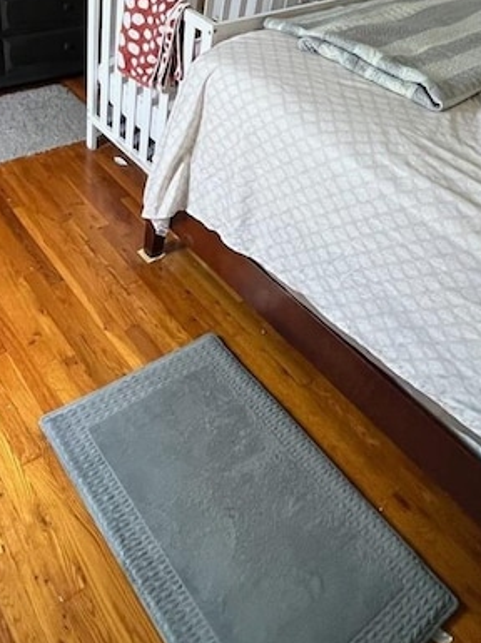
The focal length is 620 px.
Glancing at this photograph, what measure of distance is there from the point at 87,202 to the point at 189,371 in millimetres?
811

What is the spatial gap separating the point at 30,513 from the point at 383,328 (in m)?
0.87

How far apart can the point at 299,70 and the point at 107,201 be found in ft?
3.29

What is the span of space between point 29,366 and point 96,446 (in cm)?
31

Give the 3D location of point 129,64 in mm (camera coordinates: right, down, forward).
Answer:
(-355, -828, 1864)

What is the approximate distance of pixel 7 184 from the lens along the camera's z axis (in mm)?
2183

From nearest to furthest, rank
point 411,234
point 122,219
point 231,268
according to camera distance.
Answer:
point 411,234 < point 231,268 < point 122,219

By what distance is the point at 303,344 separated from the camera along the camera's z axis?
1.67 meters

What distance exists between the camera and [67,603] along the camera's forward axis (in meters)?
1.36

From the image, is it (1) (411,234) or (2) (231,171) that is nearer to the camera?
(1) (411,234)

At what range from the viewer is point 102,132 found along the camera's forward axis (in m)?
2.31

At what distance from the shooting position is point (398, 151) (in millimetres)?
1295

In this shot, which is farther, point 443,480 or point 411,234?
point 443,480

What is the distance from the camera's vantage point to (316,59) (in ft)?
5.01

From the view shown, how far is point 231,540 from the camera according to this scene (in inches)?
58.8

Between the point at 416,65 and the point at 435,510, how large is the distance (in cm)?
104

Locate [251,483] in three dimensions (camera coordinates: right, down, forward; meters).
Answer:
(0.01, 0.36, 1.59)

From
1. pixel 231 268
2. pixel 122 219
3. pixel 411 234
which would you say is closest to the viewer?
pixel 411 234

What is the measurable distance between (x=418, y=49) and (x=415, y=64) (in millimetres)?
108

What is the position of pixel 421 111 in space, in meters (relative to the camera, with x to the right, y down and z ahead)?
(0.41, -0.49, 1.42)

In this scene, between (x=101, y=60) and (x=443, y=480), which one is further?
(x=101, y=60)

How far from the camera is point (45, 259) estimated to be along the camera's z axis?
1.97m

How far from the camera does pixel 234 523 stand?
1520mm
